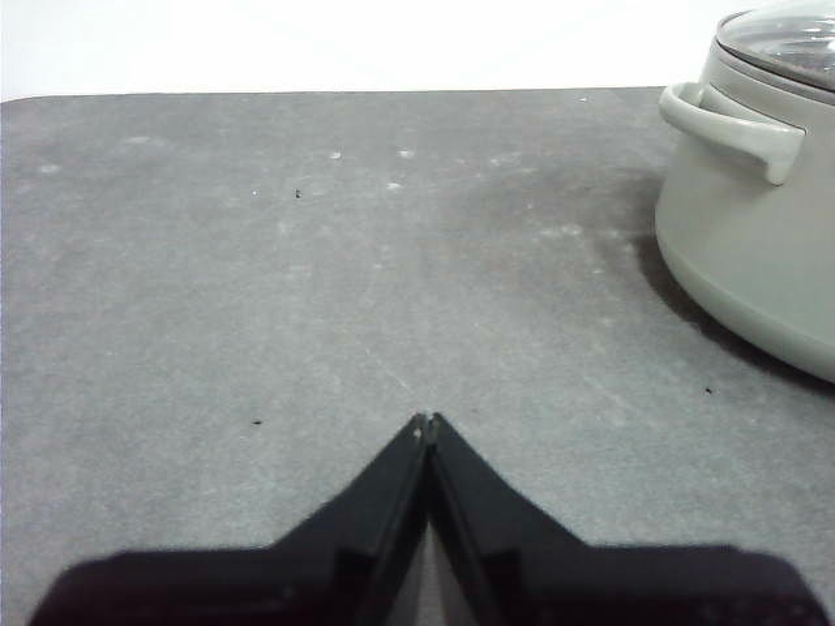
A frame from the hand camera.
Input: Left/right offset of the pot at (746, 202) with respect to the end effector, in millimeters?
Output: Right by 148 millimeters.
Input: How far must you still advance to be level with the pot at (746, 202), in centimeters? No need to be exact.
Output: 16 centimeters.
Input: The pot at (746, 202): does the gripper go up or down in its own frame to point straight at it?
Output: Up.
